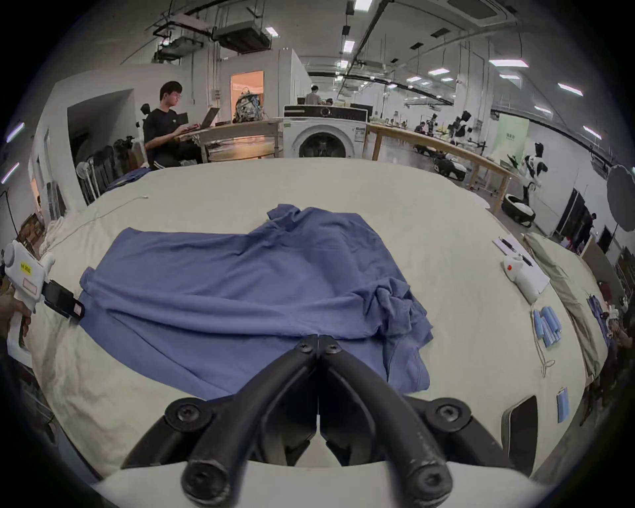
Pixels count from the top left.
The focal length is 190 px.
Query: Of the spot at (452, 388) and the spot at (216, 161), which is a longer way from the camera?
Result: the spot at (216, 161)
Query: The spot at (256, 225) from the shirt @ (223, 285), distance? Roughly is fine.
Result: about 15cm
